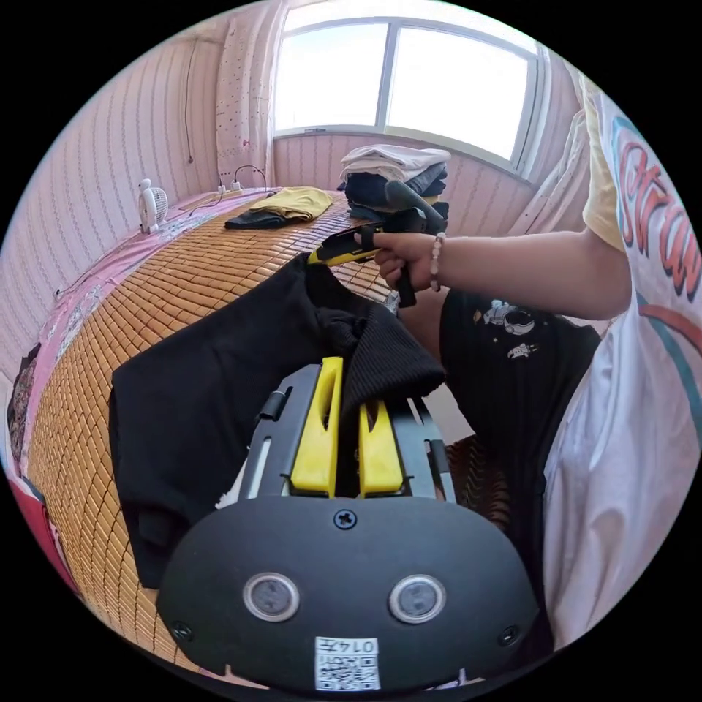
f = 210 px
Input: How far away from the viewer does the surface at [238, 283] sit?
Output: It's about 0.429 m away.
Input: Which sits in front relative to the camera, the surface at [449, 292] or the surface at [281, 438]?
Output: Going with the surface at [281, 438].
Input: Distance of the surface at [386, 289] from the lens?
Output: The camera is 0.447 m from the surface at [386, 289].
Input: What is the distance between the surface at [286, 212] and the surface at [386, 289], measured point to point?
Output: 0.527 m
